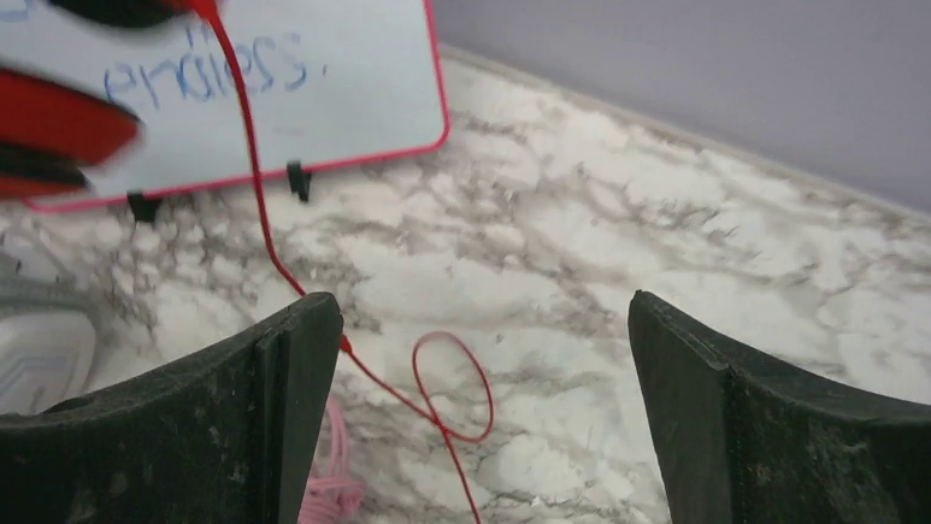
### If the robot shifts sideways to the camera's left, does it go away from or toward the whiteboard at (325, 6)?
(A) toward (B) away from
A

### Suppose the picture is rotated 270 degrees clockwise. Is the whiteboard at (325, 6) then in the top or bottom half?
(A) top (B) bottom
B

